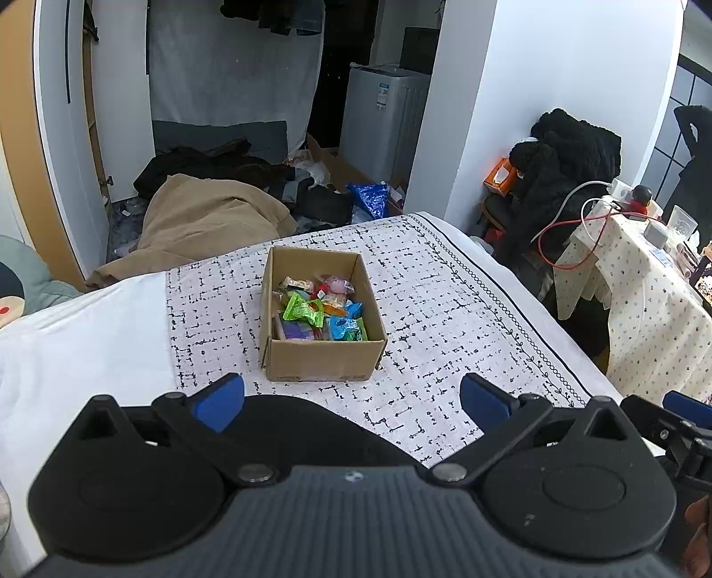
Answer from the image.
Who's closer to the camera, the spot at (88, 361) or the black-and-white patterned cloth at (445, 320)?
the spot at (88, 361)
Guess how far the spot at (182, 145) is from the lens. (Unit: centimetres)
Close to 157.9 centimetres.
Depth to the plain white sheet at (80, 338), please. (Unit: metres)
0.440 metres.
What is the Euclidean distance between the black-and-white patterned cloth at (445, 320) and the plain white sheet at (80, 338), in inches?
That's roughly 26.6 inches.
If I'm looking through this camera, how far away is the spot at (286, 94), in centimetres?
178.9 centimetres or so.
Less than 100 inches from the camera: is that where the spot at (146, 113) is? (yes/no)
yes
